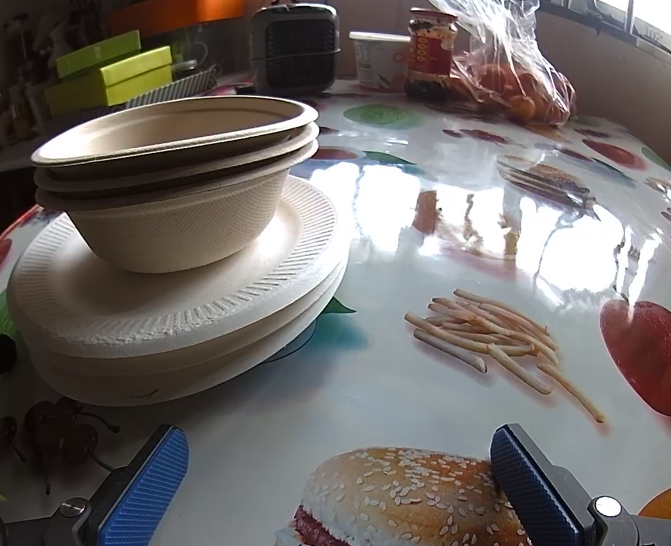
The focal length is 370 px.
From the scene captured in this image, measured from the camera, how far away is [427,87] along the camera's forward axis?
0.444 meters

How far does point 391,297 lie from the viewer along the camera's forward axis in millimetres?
160

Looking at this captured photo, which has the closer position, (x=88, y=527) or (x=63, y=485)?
(x=88, y=527)

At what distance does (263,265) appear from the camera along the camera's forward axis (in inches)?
5.92

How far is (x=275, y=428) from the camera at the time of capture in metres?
0.112

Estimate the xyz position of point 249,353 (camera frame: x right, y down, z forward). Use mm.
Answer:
(-29, 26, 118)

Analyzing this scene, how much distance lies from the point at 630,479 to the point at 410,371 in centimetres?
9.9

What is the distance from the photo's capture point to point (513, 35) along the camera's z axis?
42.2cm

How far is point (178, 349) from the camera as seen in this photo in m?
0.101

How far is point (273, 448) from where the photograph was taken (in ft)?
0.351

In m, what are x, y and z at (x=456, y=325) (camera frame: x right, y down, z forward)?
(0.051, 0.021, 0.148)

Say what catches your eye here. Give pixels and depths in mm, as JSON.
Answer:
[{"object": "glossy bench", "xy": [458, 395], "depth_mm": 121}]

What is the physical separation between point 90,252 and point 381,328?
5.91 inches

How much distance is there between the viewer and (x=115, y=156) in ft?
0.304

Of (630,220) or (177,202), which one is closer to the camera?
(177,202)

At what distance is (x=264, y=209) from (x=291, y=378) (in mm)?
66

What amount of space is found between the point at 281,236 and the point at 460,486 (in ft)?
0.433

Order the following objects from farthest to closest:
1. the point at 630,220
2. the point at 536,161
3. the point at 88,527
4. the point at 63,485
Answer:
the point at 536,161, the point at 630,220, the point at 63,485, the point at 88,527
